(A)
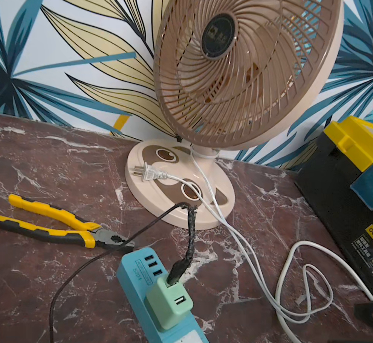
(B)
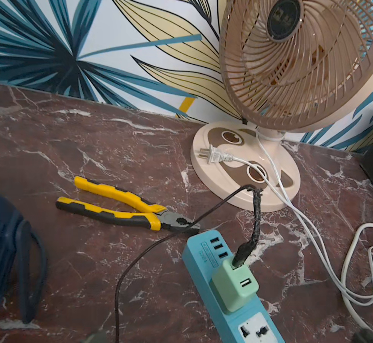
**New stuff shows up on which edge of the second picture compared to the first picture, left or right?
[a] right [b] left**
[b] left

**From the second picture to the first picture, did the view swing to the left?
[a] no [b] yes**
[a] no

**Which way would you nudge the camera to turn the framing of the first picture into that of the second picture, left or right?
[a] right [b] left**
[b] left

